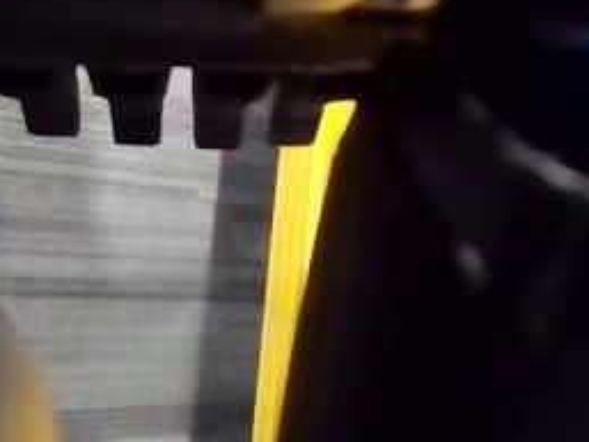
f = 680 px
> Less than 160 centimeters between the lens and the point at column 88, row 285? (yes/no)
Yes.
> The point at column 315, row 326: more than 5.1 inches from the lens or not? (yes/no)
No.
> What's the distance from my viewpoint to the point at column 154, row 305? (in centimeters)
67.8 centimeters.
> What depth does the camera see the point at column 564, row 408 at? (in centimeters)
5.1 centimeters.
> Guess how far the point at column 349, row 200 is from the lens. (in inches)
2.4 inches.
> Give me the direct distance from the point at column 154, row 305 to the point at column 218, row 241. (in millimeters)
94 millimeters.
